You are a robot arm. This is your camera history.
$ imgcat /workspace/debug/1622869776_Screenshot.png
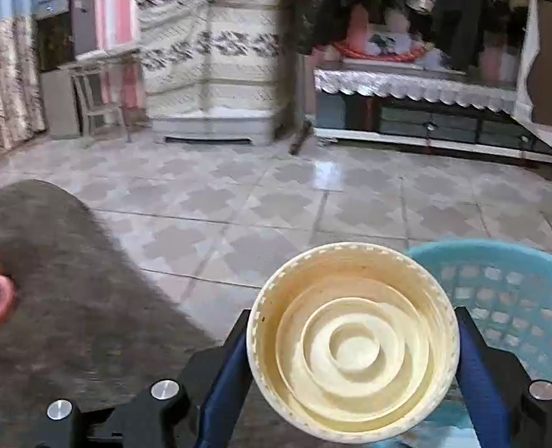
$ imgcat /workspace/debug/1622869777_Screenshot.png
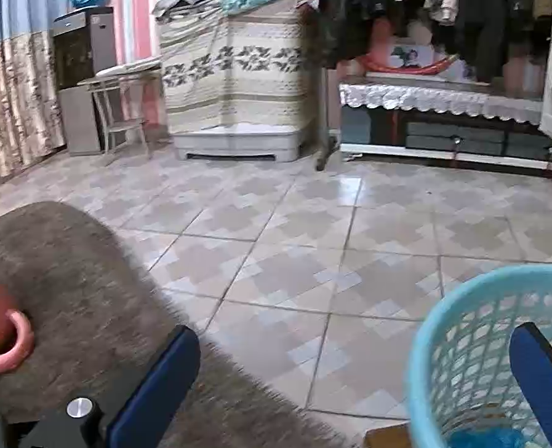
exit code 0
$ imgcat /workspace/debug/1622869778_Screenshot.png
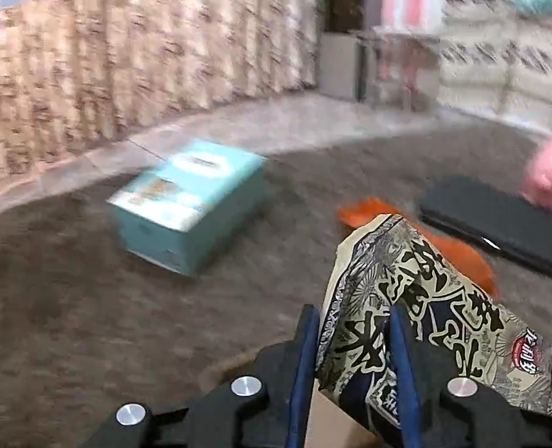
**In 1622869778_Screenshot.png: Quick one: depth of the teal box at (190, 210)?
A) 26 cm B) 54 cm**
A) 26 cm

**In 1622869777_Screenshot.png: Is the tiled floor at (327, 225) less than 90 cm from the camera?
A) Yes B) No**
B) No

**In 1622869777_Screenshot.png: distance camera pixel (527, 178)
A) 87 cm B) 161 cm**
B) 161 cm

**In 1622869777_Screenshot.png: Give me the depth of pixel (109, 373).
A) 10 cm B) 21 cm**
B) 21 cm

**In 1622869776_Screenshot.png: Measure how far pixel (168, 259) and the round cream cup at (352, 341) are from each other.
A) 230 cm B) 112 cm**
B) 112 cm

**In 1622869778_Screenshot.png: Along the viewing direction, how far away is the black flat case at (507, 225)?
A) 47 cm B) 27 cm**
B) 27 cm

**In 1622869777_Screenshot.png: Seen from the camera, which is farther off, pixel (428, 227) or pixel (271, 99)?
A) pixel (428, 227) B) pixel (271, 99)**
B) pixel (271, 99)

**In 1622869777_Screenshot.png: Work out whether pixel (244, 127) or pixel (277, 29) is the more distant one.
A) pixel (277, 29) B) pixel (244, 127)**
B) pixel (244, 127)

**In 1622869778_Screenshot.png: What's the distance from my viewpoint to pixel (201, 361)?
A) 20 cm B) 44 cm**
A) 20 cm

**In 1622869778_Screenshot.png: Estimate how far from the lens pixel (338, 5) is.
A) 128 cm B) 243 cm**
B) 243 cm

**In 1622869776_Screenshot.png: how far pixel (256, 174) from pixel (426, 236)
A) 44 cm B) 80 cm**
B) 80 cm

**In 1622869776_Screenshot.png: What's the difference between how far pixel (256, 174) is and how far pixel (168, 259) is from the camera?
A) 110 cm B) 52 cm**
B) 52 cm

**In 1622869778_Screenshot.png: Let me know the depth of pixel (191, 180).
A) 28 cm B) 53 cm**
A) 28 cm

